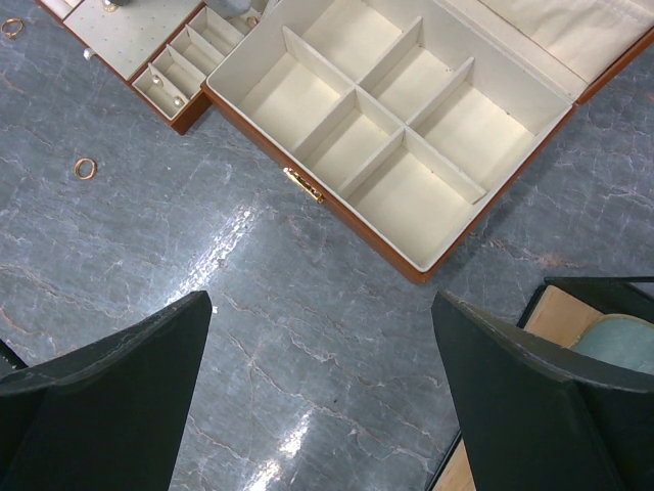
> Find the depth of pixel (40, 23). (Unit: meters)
0.393 meters
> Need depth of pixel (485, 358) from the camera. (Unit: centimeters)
10.2 centimeters
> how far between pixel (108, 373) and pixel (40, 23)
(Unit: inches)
18.3 inches
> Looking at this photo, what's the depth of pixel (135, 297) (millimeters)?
357 millimeters
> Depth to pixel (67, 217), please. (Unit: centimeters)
36.9 centimeters
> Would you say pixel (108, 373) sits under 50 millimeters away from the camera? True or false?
False
